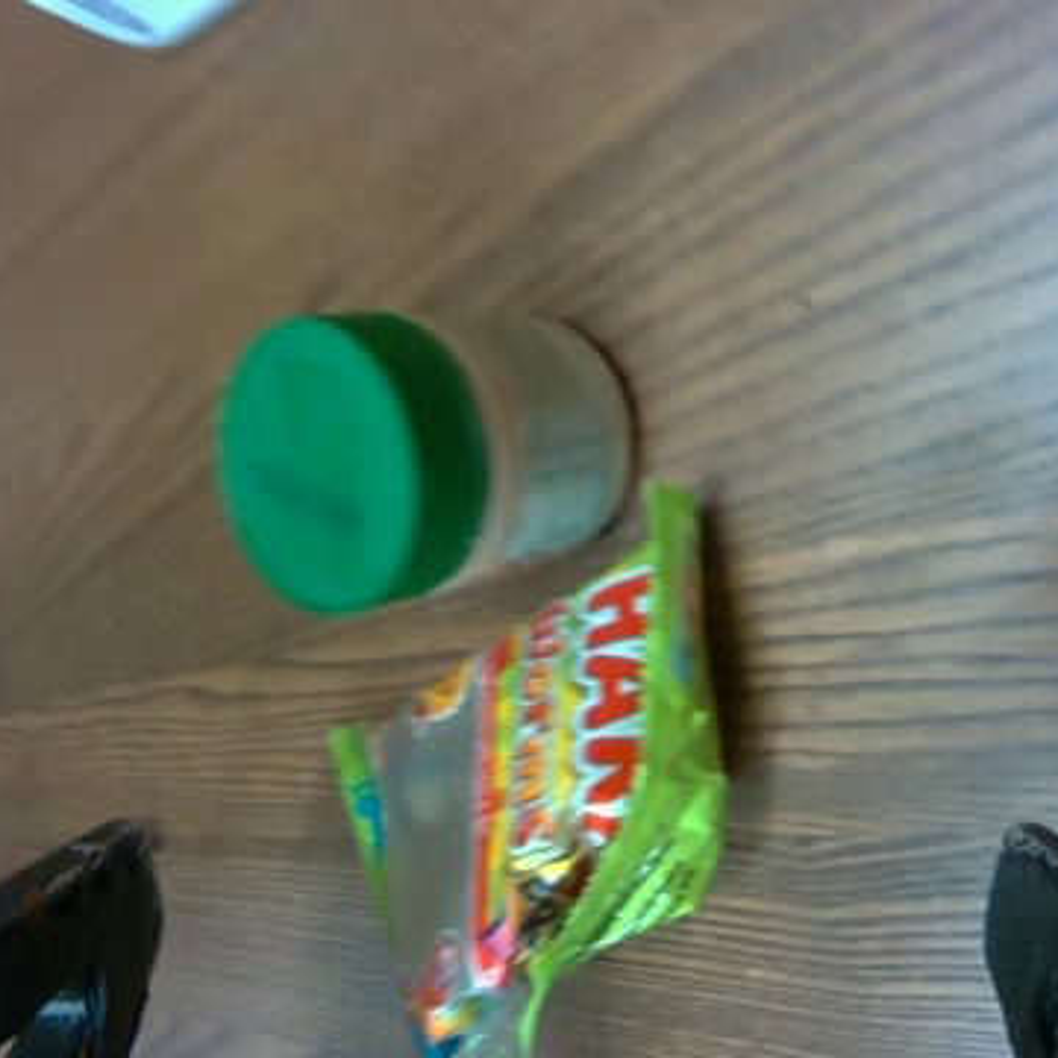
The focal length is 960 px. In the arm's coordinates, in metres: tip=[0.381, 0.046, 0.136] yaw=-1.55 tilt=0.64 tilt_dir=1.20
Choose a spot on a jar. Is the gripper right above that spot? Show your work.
Jar: at (421, 436)
Spot straight below the gripper: (946, 576)
Gap right in the image ≈ -0.083 m
Gap up in the image ≈ 0.033 m
Image right, in the arm's axes = (cos(yaw), sin(yaw)) = (cos(-1.55), sin(-1.55)) = (0.021, -1.000)
Image up, in the arm's axes = (-sin(yaw), cos(yaw)) = (1.000, 0.021)
Move = gap right * image right + gap up * image up = -0.083 * (0.021, -1.000) + 0.033 * (1.000, 0.021) = (0.031, 0.084) m
Goal = tip + move = (0.381, 0.046) + (0.031, 0.084) = (0.412, 0.130) m
Length of the move = sqrt(0.031^2 + 0.084^2) = 0.090 m
Lined up (within 0.02 m)? 0.090 >= 0.02, so no
